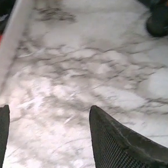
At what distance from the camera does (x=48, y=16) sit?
1.238ft

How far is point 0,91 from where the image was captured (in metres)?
0.371

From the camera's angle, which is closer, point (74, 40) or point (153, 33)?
point (153, 33)

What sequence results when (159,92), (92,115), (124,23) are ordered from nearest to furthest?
(92,115) → (159,92) → (124,23)

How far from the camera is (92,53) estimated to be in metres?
0.355

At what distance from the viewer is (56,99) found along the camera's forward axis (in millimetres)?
353

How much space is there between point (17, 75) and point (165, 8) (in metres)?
0.239

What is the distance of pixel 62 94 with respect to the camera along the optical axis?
1.158ft

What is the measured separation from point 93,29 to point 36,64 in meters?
0.107

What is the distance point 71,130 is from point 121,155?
0.263 meters

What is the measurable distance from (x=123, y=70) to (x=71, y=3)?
140 millimetres

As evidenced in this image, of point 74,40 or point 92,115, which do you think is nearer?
point 92,115

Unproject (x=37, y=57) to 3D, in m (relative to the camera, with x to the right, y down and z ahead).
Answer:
(-0.078, -0.044, 0.369)

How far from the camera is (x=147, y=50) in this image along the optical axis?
342 millimetres

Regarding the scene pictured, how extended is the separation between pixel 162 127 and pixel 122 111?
0.057 m

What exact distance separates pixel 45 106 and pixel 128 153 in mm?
286

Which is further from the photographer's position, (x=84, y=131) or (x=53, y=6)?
(x=53, y=6)

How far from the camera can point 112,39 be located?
1.160 feet

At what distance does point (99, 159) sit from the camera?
12.1cm

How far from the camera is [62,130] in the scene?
0.344m

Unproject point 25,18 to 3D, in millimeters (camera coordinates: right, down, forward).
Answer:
(-94, -107, 358)

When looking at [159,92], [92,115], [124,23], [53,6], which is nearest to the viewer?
[92,115]

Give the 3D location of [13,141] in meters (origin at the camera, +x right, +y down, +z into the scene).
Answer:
(-0.114, 0.094, 0.354)
